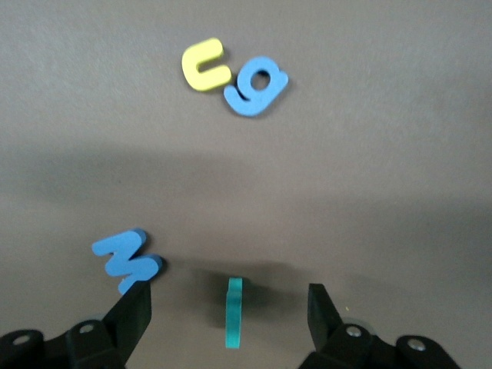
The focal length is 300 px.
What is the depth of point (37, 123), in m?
0.174
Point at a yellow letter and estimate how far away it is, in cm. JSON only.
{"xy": [209, 50], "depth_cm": 15.6}
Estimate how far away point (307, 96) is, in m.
0.164
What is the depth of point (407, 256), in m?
0.175
